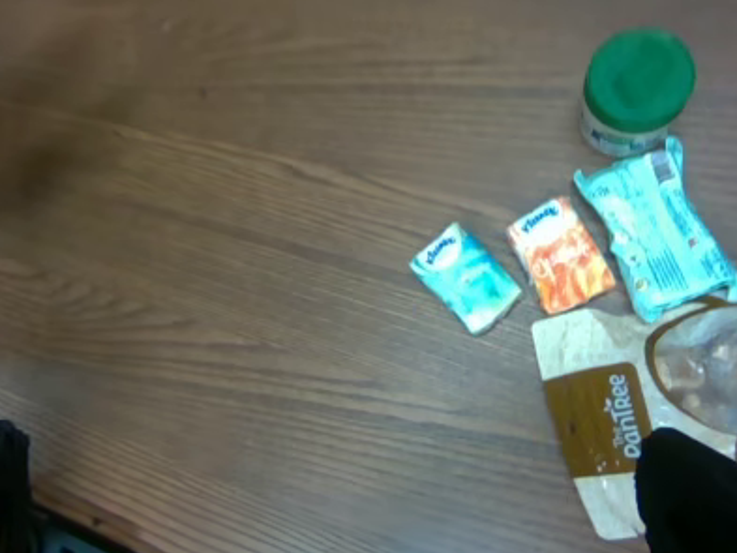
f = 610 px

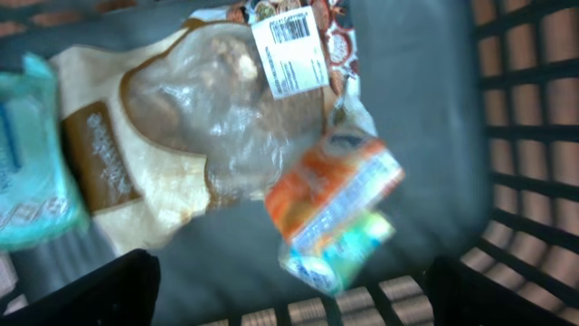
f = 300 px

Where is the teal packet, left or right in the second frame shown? left
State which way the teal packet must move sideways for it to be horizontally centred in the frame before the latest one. left
